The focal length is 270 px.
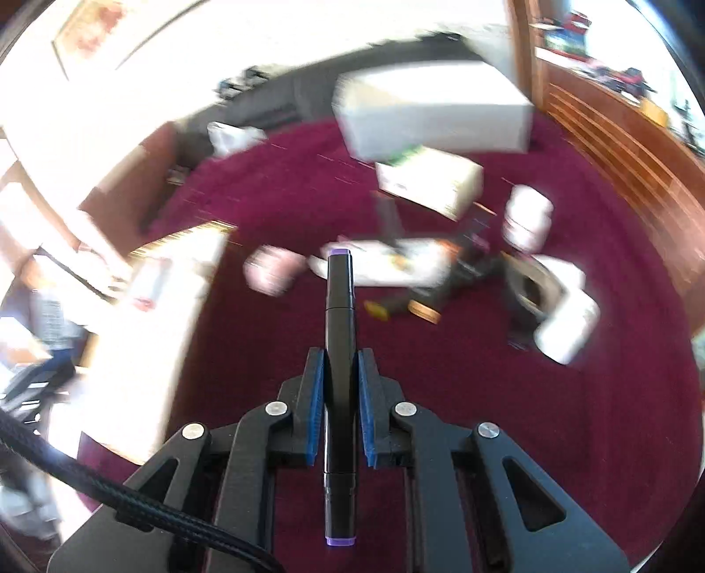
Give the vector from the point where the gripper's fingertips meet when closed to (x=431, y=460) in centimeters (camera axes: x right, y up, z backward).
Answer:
(2.1, -0.4, 7.7)

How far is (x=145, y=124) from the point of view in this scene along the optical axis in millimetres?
1268

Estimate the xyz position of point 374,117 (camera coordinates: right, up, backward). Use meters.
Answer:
(0.049, 0.245, -0.326)

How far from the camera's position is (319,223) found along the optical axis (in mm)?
347

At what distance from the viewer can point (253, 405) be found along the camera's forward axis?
224 mm

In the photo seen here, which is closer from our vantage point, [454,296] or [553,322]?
[553,322]

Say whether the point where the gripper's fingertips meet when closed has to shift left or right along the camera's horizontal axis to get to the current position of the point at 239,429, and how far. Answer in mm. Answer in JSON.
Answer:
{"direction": "left", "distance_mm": 28}

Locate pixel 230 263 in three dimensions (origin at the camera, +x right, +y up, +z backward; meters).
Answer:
(-0.146, 0.035, -0.343)

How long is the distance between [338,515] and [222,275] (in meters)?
0.309

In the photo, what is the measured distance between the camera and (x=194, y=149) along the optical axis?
128.2 centimetres

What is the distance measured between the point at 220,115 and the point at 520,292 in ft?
5.229

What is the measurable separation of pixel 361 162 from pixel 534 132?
34.8 cm

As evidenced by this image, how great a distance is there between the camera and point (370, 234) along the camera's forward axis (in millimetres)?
308

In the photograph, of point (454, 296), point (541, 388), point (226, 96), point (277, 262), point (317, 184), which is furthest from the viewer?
point (226, 96)

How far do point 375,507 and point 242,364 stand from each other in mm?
184

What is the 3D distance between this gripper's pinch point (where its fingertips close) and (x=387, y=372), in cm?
9.5

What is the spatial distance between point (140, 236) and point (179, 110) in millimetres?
895

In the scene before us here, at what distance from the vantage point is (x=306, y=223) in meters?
0.355

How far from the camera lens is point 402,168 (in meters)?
0.304

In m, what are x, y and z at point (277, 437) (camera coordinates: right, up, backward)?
(-0.017, -0.041, -0.066)

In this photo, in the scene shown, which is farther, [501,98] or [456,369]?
[501,98]

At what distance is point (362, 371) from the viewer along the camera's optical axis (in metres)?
0.096

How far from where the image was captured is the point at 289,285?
0.978 feet

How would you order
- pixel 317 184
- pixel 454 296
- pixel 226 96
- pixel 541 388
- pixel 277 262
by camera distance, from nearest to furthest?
1. pixel 541 388
2. pixel 454 296
3. pixel 277 262
4. pixel 317 184
5. pixel 226 96

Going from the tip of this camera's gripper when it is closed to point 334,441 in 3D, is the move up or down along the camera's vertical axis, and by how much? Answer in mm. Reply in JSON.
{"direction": "down", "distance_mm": 20}

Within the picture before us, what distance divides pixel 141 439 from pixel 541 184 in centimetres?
62.0

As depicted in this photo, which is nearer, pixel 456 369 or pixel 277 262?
pixel 456 369
